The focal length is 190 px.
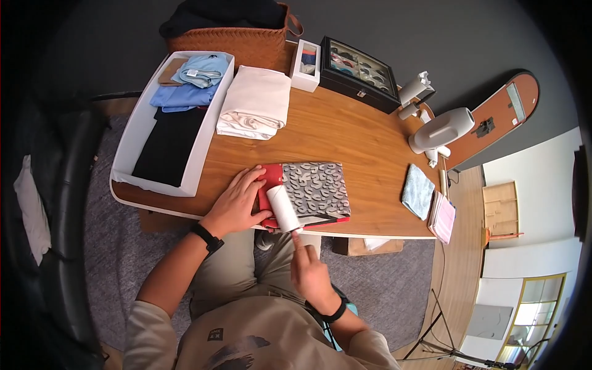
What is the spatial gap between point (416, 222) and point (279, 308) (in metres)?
0.568

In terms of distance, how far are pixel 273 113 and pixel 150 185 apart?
0.344 meters

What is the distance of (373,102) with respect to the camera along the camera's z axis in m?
0.630

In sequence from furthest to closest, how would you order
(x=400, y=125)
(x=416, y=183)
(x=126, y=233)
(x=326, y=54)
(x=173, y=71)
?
1. (x=126, y=233)
2. (x=400, y=125)
3. (x=416, y=183)
4. (x=326, y=54)
5. (x=173, y=71)

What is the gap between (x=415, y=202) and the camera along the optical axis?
60.8 cm

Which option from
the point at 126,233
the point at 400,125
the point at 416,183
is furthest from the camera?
the point at 126,233

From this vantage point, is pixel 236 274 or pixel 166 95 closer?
pixel 166 95

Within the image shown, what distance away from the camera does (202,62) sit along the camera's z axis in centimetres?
35.1

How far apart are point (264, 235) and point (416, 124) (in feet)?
3.291

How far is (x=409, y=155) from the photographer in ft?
2.205

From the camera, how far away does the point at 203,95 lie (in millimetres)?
357

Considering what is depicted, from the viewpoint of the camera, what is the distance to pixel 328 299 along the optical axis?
36.7 centimetres

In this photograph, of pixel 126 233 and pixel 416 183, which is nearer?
pixel 416 183

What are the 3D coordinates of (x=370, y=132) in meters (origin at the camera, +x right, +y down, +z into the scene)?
(0.259, -0.221, 0.624)

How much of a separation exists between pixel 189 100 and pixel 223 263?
0.453 m

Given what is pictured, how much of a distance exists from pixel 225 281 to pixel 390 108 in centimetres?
85.5

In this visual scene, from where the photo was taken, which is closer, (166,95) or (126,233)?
(166,95)

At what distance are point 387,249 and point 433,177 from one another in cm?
66.7

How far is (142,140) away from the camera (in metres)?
0.351

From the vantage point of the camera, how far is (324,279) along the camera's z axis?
37.5 cm

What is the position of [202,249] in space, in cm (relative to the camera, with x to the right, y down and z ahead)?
(-19.5, 11.4, 33.9)

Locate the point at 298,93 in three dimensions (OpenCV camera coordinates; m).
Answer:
(0.003, -0.324, 0.551)

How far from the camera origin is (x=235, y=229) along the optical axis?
393mm
